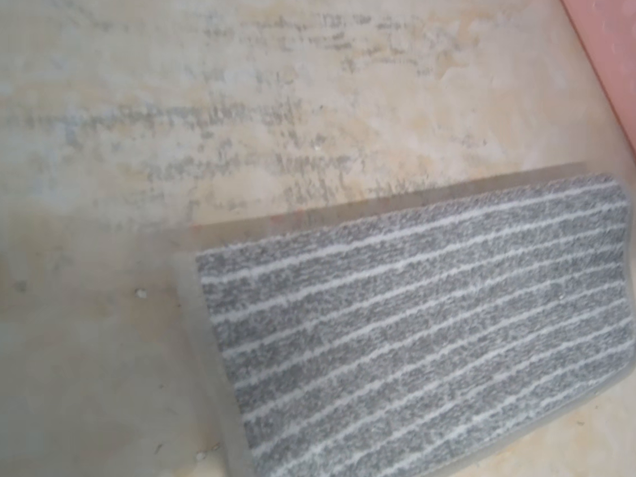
Compare the depth of the spot at x=458, y=86 and the spot at x=323, y=304. Which is farther?
[A] the spot at x=458, y=86
[B] the spot at x=323, y=304
Answer:
[A] the spot at x=458, y=86
Compare the depth of the spot at x=626, y=4 and the spot at x=322, y=296. Which is farther?
[A] the spot at x=322, y=296
[B] the spot at x=626, y=4
Answer:
[B] the spot at x=626, y=4
Compare the depth of the spot at x=356, y=408 and the spot at x=294, y=61. Which is farther?
[A] the spot at x=294, y=61
[B] the spot at x=356, y=408
Answer:
[A] the spot at x=294, y=61
Give the depth of the spot at x=100, y=52 relative to the camera.
[A] 93 millimeters
[B] 177 millimeters
[C] 336 millimeters
Answer:
[B] 177 millimeters
What's the straight distance from the spot at x=100, y=52 over to the spot at x=294, y=61?
[A] 54 millimeters
[B] 80 millimeters
Answer:
[B] 80 millimeters
The spot at x=626, y=4 from the spot at x=458, y=86, distance?
[A] 35 millimeters
[B] 122 millimeters
[C] 53 millimeters
[D] 80 millimeters
Answer:
[B] 122 millimeters
How far do you reckon the spot at x=323, y=304 is from the spot at x=322, y=296?
Answer:
3 millimeters
